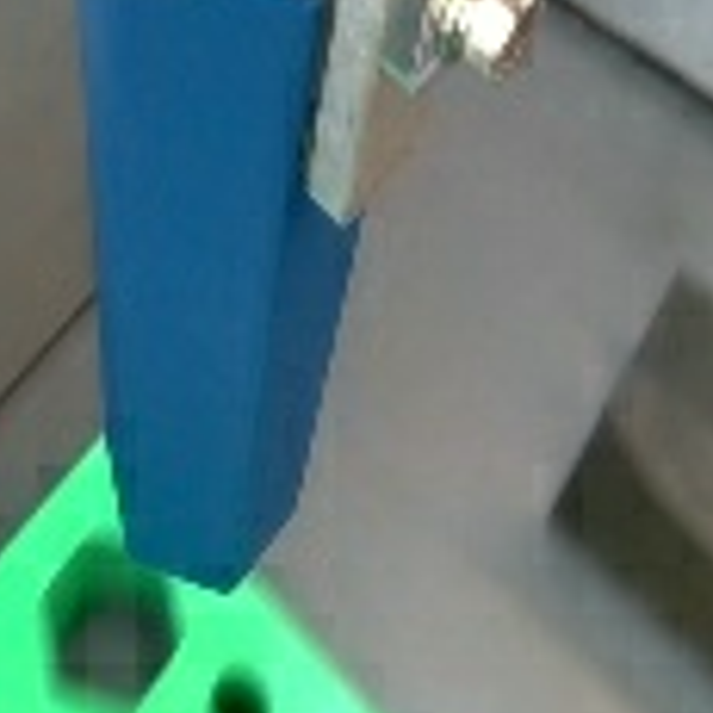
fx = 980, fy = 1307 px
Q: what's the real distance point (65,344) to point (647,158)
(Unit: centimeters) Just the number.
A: 32.3
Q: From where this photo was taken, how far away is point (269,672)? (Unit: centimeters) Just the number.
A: 35.8
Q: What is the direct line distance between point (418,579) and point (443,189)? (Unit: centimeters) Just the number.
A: 16.7
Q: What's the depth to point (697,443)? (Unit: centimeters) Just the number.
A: 48.0
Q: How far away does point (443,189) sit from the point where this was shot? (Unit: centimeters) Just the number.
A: 52.9
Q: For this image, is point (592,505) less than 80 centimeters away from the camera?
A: yes
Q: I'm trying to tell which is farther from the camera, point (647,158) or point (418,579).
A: point (647,158)
